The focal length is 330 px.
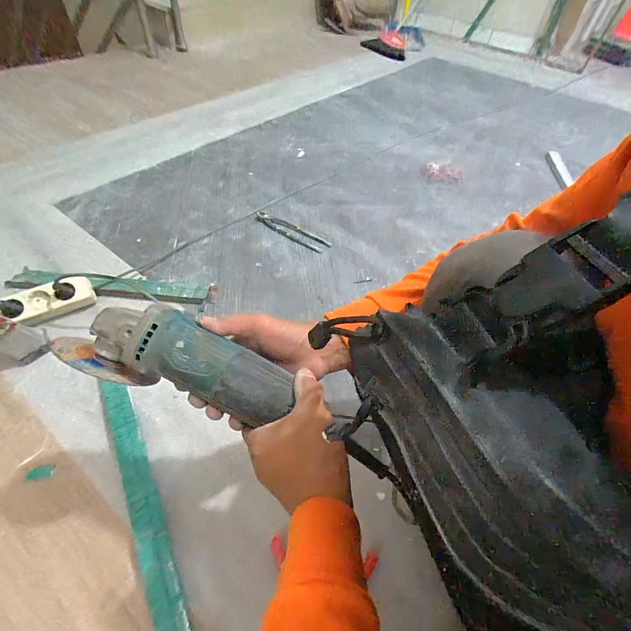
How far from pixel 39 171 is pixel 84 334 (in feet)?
2.353

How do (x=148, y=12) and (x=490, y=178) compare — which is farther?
(x=148, y=12)

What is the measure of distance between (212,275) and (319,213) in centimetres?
39.3

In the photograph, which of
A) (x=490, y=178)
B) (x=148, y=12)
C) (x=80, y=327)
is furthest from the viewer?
(x=148, y=12)

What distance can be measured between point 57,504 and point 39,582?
0.091 meters

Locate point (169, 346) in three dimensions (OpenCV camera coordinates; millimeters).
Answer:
(-135, 29, 306)

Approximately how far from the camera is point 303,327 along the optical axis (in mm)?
350

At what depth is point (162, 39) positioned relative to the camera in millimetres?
1827

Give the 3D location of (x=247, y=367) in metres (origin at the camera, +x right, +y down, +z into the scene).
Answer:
(-0.063, 0.048, 0.306)

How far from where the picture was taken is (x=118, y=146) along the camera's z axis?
1.244 metres

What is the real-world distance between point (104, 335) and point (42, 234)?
0.758 metres

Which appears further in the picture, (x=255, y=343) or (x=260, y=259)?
(x=260, y=259)

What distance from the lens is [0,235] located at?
0.819 meters

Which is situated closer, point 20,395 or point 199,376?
point 199,376

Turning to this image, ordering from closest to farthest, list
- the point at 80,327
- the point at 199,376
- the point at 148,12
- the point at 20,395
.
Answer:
1. the point at 199,376
2. the point at 20,395
3. the point at 80,327
4. the point at 148,12

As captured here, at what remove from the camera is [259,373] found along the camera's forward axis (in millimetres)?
305

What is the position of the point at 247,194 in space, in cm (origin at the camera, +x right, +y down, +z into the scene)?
(-21.2, -37.9, 103.7)

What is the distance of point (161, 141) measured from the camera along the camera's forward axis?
54.25 inches

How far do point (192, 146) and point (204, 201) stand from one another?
0.654m

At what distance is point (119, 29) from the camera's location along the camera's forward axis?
193.3cm

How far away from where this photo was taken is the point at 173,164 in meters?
1.102

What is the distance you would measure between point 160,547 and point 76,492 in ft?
0.537

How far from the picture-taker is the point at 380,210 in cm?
101.8
